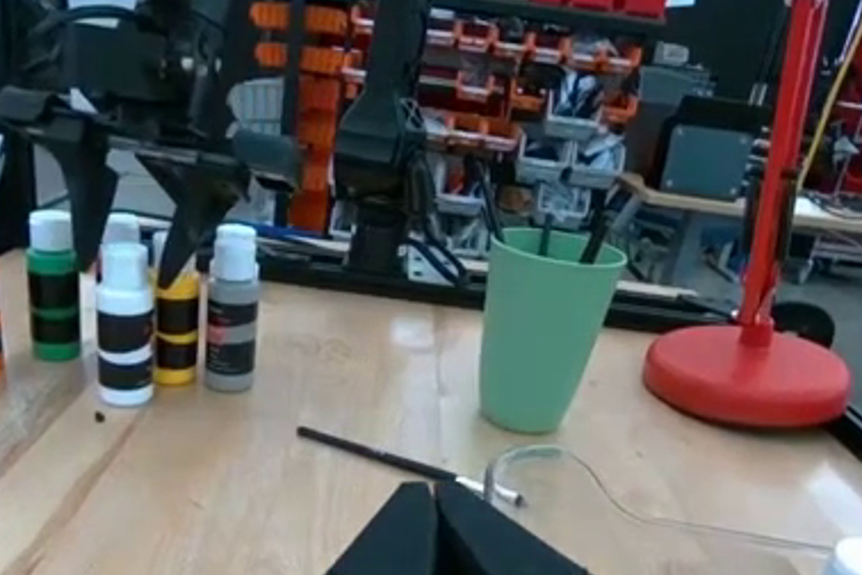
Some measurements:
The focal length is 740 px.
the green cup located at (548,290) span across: 74 millimetres
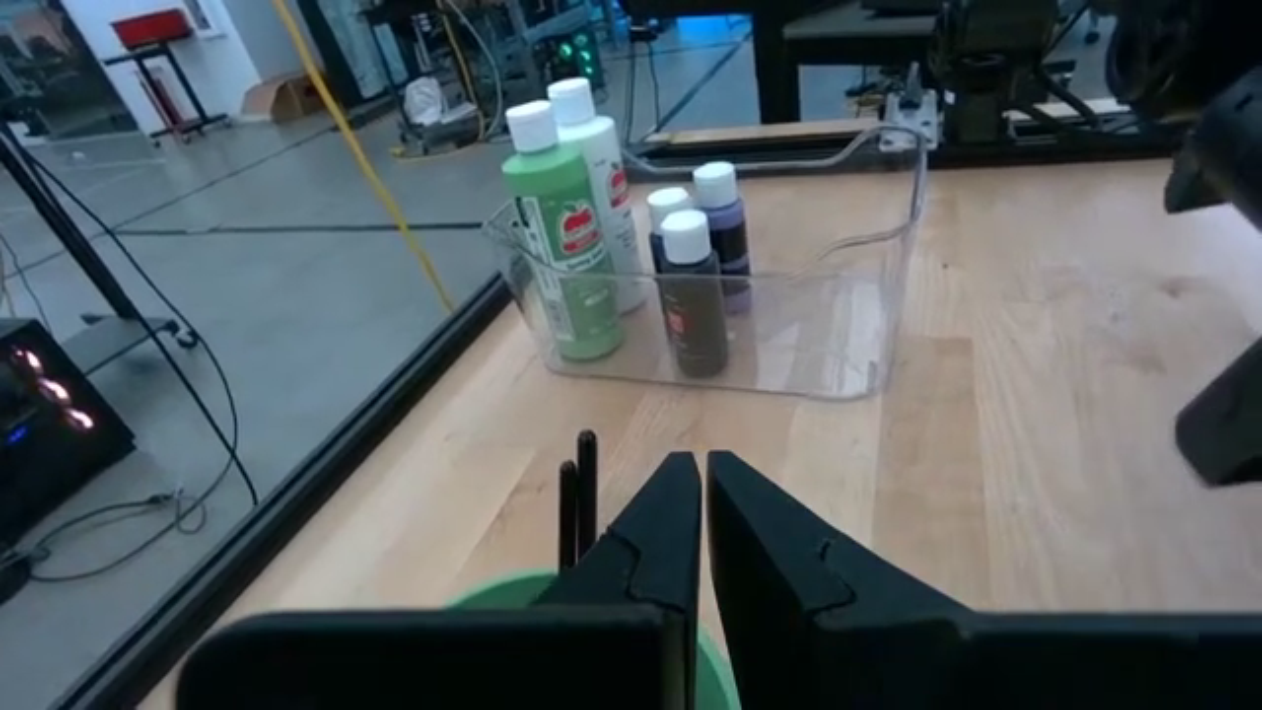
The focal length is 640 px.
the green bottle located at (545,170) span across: 45 millimetres
